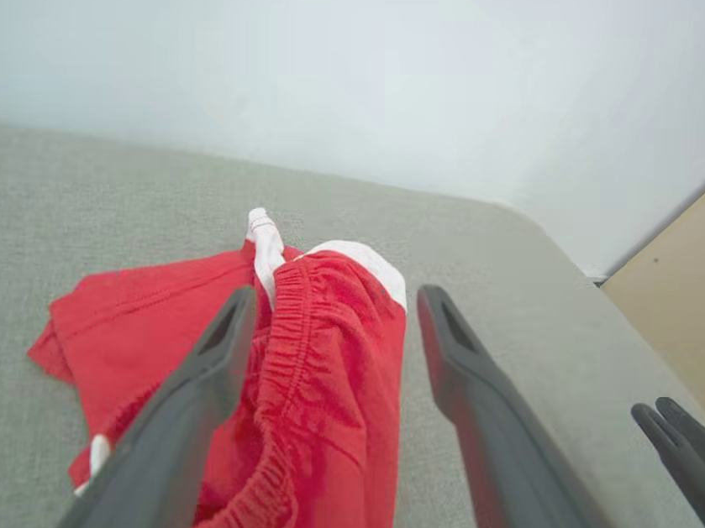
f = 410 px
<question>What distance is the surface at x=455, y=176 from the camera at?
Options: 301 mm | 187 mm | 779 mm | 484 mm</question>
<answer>779 mm</answer>
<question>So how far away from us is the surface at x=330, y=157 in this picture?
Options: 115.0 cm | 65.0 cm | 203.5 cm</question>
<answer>65.0 cm</answer>
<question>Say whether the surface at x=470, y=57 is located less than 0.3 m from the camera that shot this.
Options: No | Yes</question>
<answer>No</answer>
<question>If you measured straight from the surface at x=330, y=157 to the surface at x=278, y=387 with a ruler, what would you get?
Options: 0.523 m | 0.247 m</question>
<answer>0.523 m</answer>
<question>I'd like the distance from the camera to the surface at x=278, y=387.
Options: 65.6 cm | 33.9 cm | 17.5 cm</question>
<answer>17.5 cm</answer>
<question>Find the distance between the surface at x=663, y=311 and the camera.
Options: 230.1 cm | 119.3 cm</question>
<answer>119.3 cm</answer>
